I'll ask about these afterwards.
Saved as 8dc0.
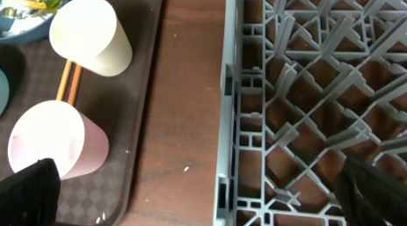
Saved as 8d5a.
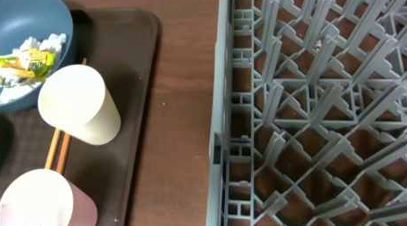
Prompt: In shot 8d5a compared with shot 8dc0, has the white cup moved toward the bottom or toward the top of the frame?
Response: toward the bottom

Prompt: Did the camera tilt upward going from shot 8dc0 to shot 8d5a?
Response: yes

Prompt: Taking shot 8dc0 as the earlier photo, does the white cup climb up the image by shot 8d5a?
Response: no

